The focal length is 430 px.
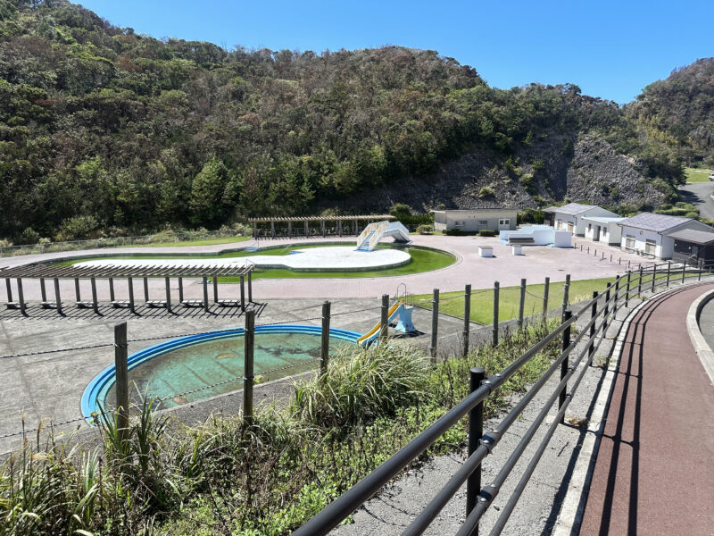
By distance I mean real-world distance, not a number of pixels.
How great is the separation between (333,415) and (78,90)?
221 ft

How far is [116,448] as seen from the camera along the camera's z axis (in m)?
3.94

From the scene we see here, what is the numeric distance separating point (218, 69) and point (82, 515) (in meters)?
86.7

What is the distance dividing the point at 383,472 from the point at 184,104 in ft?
230

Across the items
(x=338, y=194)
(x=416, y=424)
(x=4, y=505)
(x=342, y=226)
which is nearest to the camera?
(x=4, y=505)

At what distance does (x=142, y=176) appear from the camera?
4628 centimetres

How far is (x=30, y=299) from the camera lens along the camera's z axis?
1836cm

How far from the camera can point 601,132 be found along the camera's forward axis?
64125 millimetres

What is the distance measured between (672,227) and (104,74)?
69785 mm

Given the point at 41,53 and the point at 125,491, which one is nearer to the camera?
the point at 125,491

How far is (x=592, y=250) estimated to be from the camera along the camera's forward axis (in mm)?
33062

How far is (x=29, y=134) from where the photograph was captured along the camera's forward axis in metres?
46.0

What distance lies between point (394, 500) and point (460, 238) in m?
38.3

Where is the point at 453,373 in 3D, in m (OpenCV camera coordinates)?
(1.52, 1.66, 6.74)

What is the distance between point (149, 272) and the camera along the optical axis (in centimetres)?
1742

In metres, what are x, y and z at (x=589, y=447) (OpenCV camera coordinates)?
(2.12, 1.63, 3.91)

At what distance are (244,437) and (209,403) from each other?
3.59 metres

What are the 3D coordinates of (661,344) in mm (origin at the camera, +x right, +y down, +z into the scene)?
(5479, 1372, 7727)

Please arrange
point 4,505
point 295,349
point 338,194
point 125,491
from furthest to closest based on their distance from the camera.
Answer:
point 338,194 > point 295,349 > point 125,491 > point 4,505

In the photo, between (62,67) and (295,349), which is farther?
(62,67)

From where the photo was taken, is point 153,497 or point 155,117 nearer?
point 153,497

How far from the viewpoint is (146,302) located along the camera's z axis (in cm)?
1717

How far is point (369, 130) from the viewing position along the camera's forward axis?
2395 inches
